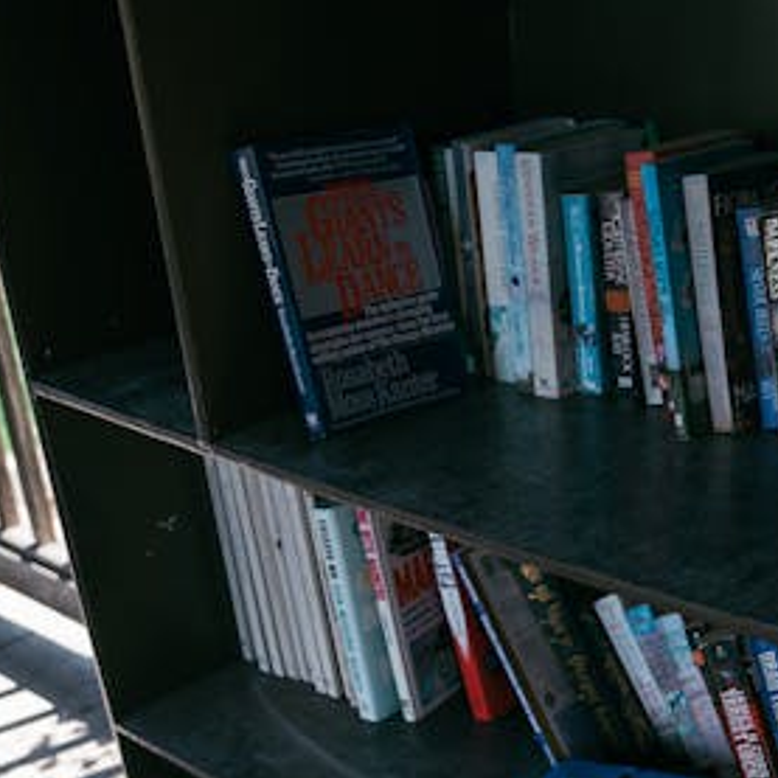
* **depth reading for the book leaning on shelf at [352, 273]:** 1.54 m
* **the book leaning on shelf at [352, 273] width across:** 0.14 m
